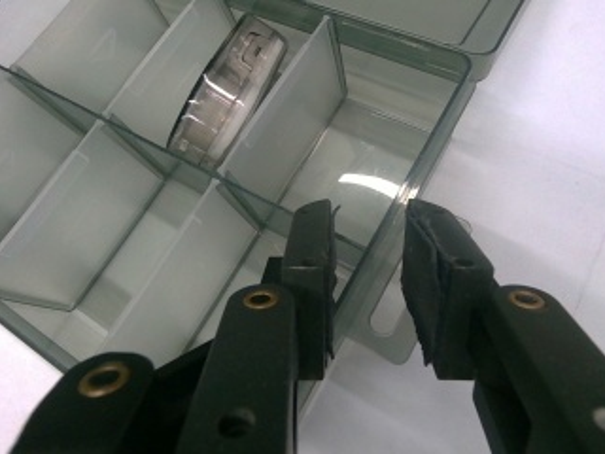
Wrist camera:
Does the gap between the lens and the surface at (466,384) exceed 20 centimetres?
no
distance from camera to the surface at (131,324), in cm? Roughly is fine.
11 centimetres
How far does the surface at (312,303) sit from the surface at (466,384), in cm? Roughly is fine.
8 centimetres
